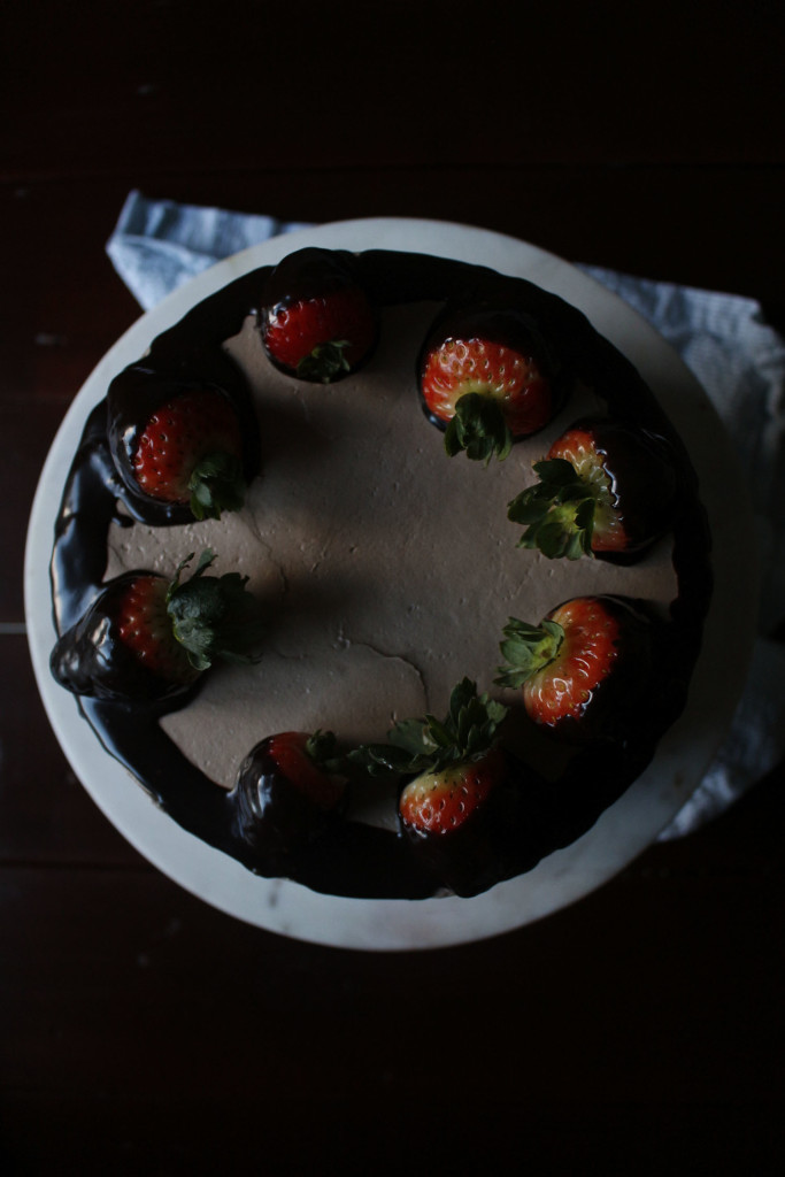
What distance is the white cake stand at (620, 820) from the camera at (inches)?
16.9 inches

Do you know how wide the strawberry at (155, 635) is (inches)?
1.4 inches

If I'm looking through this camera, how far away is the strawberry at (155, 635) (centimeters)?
38.5 centimeters

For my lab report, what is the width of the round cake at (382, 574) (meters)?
0.194 meters

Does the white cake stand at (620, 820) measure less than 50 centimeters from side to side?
Yes

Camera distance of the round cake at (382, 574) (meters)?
0.416 meters

